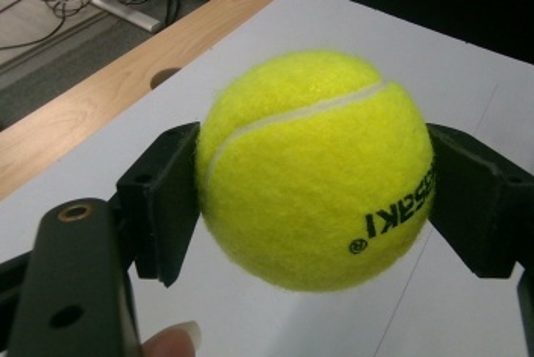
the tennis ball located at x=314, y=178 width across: 65mm
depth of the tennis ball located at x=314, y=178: 78mm
